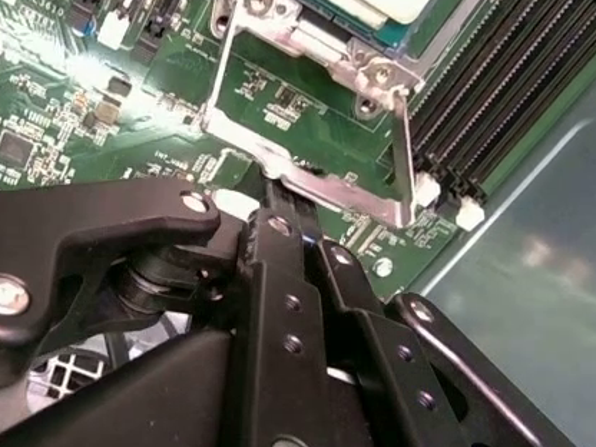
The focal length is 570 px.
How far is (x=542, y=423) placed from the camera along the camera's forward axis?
105 millimetres

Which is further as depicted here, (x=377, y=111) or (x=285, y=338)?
(x=377, y=111)

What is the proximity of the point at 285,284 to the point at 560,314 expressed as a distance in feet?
0.375

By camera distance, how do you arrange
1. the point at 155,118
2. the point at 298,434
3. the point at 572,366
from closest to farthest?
the point at 298,434 → the point at 572,366 → the point at 155,118

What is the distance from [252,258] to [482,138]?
12.9cm

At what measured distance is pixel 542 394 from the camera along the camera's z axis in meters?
0.172

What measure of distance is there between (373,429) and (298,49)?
129mm

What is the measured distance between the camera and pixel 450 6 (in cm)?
18.3

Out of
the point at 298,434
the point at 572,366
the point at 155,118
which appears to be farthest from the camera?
the point at 155,118

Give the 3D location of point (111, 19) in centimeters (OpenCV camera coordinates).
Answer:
(-5.4, -5.9, 15.7)

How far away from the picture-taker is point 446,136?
20.5 centimetres

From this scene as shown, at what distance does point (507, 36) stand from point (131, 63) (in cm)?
12.3

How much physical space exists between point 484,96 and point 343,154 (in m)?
0.051

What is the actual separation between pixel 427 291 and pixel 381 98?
85 mm

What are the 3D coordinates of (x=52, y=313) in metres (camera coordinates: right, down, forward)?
(-0.031, 0.011, 0.069)

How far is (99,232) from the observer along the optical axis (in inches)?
3.46

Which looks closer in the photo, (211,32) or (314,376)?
(314,376)

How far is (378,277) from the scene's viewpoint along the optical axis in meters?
0.238

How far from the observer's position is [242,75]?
0.187m

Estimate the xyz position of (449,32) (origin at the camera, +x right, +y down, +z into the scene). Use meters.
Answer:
(0.048, -0.061, 0.187)

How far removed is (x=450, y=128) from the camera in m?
0.203

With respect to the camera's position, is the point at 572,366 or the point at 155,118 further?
the point at 155,118

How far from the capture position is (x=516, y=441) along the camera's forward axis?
0.329 feet
